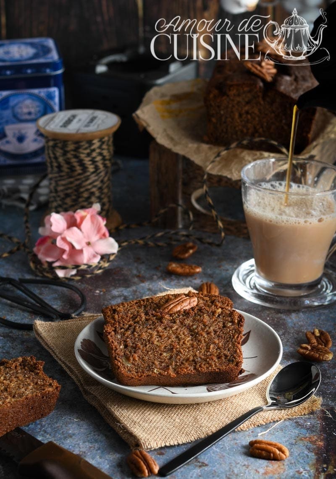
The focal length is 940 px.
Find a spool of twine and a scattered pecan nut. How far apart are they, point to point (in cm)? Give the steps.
Spool of twine: at (80, 160), depth ≈ 101.0 cm
Scattered pecan nut: at (315, 352), depth ≈ 80.2 cm
Gap in the image plane ≈ 28.5 cm
Depth gap = 101.0 - 80.2 = 20.8 cm
Distance = √(gap in the image plane² + depth gap²) = √(28.5² + 20.8²) = 35.3 cm
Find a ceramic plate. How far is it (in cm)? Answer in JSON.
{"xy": [253, 366], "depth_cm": 76.3}
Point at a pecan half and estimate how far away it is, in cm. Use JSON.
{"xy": [268, 449], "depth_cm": 69.3}
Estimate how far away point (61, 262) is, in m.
0.943
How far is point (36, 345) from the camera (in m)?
0.825
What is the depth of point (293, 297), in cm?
91.0
